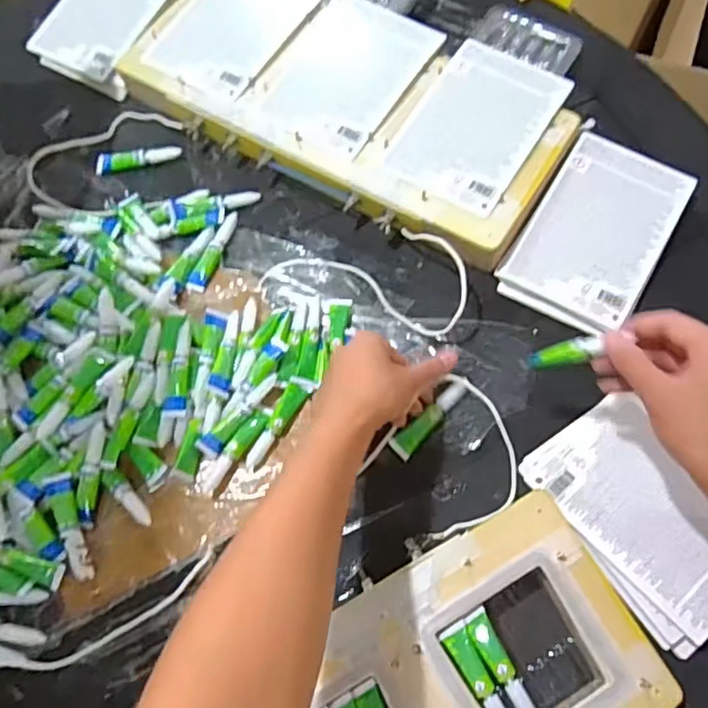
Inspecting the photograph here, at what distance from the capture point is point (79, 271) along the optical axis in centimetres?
58.8

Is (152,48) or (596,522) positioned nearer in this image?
(596,522)

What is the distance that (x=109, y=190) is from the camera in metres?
0.644

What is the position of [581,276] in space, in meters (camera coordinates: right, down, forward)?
(0.200, -0.067, 0.516)

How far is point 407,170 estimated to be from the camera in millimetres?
559

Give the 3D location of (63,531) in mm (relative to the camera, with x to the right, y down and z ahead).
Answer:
(-215, 137, 495)

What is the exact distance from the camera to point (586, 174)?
0.550 metres

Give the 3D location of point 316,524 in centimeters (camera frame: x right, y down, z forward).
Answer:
(-1.8, 9.0, 32.1)

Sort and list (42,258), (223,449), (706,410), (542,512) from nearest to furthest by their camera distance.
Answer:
(706,410)
(542,512)
(223,449)
(42,258)

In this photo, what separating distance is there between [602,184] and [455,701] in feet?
1.461

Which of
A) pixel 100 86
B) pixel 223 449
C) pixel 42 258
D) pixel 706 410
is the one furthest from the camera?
pixel 100 86

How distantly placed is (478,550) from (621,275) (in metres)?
0.267

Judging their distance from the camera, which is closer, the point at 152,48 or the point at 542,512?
the point at 542,512

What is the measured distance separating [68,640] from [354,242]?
1.295ft

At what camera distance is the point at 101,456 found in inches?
20.11

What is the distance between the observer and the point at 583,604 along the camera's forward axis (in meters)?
0.397

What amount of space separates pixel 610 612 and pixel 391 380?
0.221 metres

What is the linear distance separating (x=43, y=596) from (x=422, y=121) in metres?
0.501

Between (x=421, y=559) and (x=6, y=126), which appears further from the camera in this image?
(x=6, y=126)

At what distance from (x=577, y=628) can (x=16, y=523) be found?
42.7 cm

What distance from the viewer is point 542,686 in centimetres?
40.3

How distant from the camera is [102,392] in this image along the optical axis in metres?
0.520

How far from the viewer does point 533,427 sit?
18.86 inches
